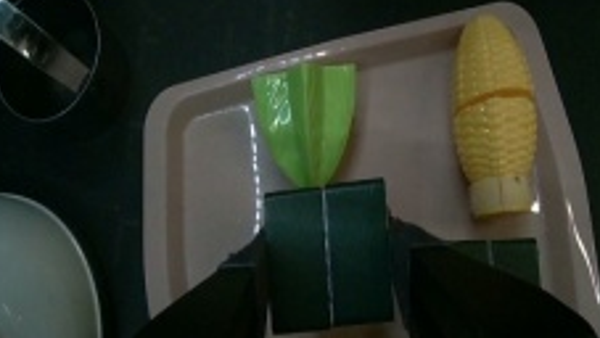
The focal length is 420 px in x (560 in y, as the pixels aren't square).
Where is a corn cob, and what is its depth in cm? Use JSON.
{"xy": [498, 104], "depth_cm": 21.0}
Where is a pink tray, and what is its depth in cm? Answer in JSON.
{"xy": [194, 130], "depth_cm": 24.6}
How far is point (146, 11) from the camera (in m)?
0.259
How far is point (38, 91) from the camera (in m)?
0.243
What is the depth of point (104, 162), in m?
0.245
